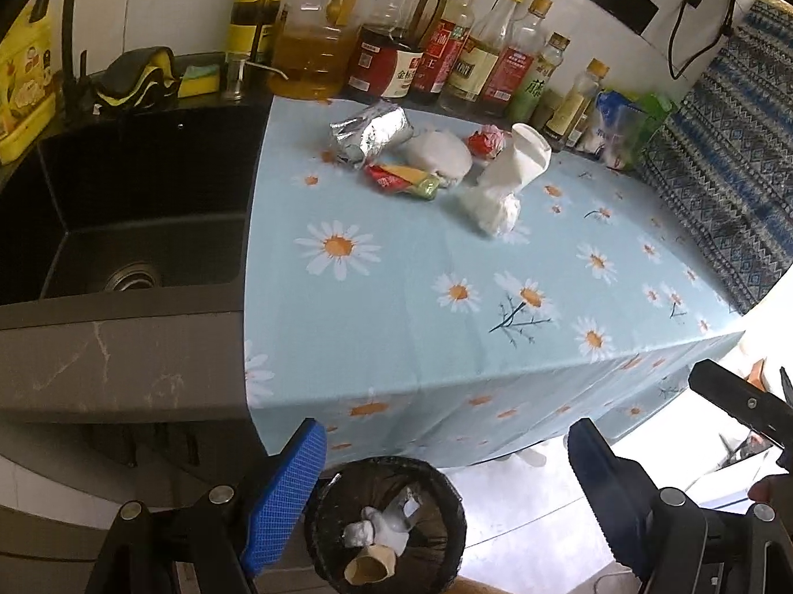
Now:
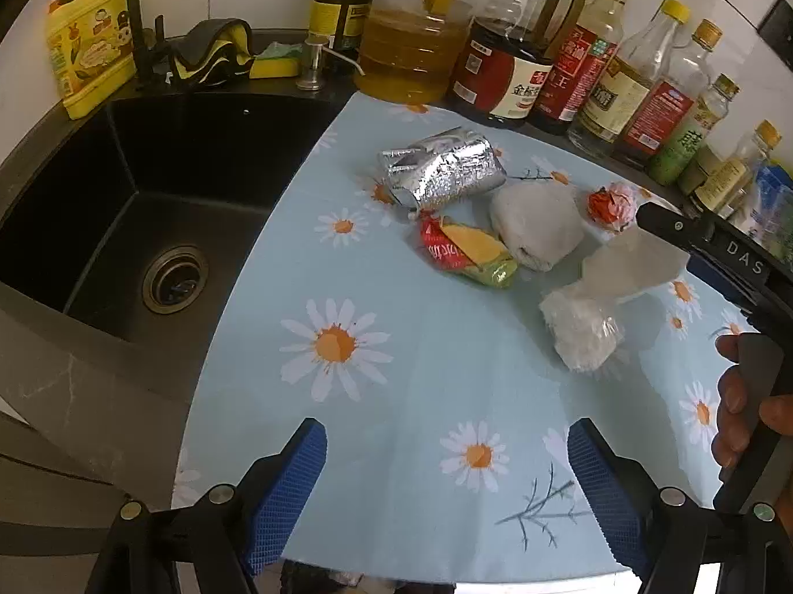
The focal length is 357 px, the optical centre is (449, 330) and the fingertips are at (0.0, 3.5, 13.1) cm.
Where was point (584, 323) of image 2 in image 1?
[495, 202]
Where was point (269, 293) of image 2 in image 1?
[277, 226]
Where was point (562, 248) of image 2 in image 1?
[463, 169]
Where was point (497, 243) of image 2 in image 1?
[420, 171]
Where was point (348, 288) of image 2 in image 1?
[332, 213]
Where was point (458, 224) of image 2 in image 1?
[390, 165]
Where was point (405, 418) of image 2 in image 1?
[403, 279]
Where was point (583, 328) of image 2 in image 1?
[496, 205]
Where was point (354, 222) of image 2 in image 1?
[317, 177]
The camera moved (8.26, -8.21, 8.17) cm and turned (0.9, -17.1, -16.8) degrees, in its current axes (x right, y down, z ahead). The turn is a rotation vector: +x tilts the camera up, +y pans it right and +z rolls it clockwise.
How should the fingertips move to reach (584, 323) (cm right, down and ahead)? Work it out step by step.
Match in image 1: (495, 202)
Lens distortion: too large to triangulate
Depth by eye: about 21.0 cm
Right of the camera: about 8.4 cm
Down from the camera: about -0.4 cm
Offset = (right, down, depth) - fingertips = (8.4, -0.4, 21.0) - (0.0, 3.5, 13.1) = (8.4, -3.9, 7.9) cm
Between the fingers? no
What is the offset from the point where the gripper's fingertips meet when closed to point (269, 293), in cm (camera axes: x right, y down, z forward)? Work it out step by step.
Match in image 1: (277, 226)
Lens distortion: noticeable, but triangulation still works here
Without the rotation = (277, 226) rotated by (-0.9, 17.1, 16.8) degrees = (426, 213)
Disparity in x = 426 - 269 = 157 px
Pixels from centre = 426 - 449 = -23 px
Depth = (focal length * move right - pixels from centre * move ahead) / disparity = (357 * 8.26 - (-23) * 8.17) / 157 = (2948.82 - (-187.91)) / 157 = 3136.73 / 157 = 20.0 cm
Right of the camera: about -11.2 cm
Down from the camera: about -2.3 cm
Offset = (right, down, depth) - fingertips = (-11.2, -2.3, 20.0) - (0.0, 3.5, 13.1) = (-11.2, -5.8, 6.9) cm
Between the fingers? no
